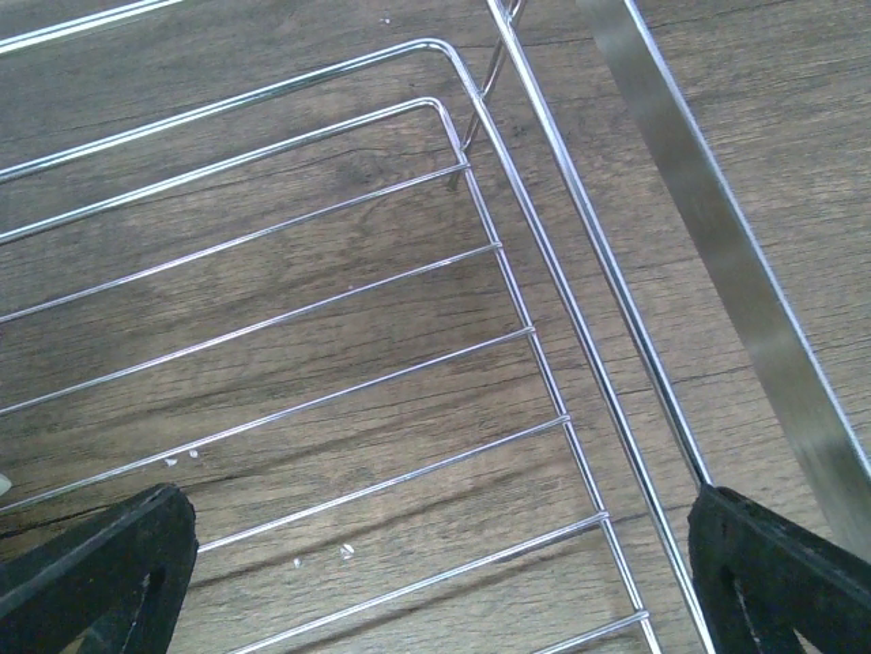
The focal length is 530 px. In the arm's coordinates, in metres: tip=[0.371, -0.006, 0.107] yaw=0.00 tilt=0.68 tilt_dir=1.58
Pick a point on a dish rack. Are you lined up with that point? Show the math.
Dish rack: at (457, 173)
Where the gripper would land if it went straight down: (443, 491)
Offset right in the image ≈ 0.006 m
Offset up in the image ≈ 0.119 m
Image right, in the arm's axes = (cos(yaw), sin(yaw)) = (cos(0.00), sin(0.00)) = (1.000, 0.000)
Image up, in the arm's axes = (-sin(yaw), cos(yaw)) = (0.000, 1.000)
Move = offset right * image right + offset up * image up = 0.006 * (1.000, 0.000) + 0.119 * (0.000, 1.000) = (0.006, 0.119) m
Goal = tip + move = (0.371, -0.006) + (0.006, 0.119) = (0.377, 0.113) m
Length of the move = sqrt(0.006^2 + 0.119^2) = 0.119 m
Lined up (within 0.02 m)? 0.119 >= 0.02, so no
